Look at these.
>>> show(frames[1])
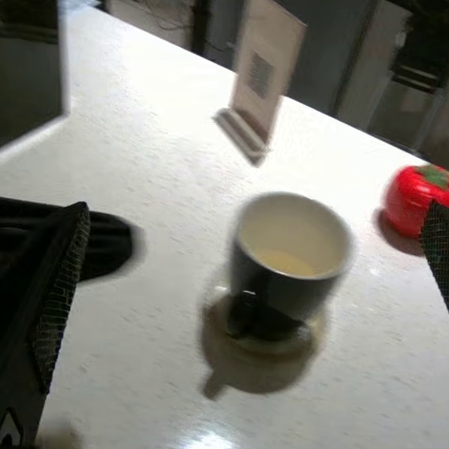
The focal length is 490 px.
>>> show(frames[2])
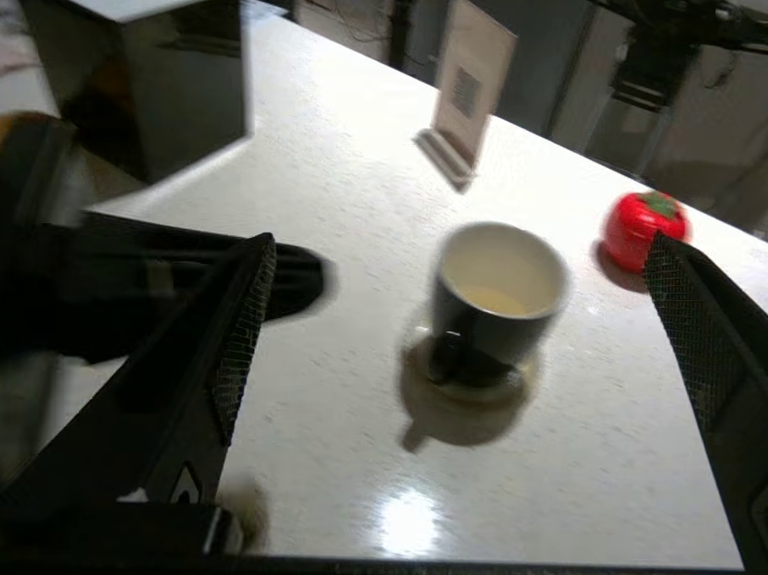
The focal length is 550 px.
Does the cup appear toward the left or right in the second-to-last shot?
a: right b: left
a: right
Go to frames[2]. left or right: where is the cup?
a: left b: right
b: right
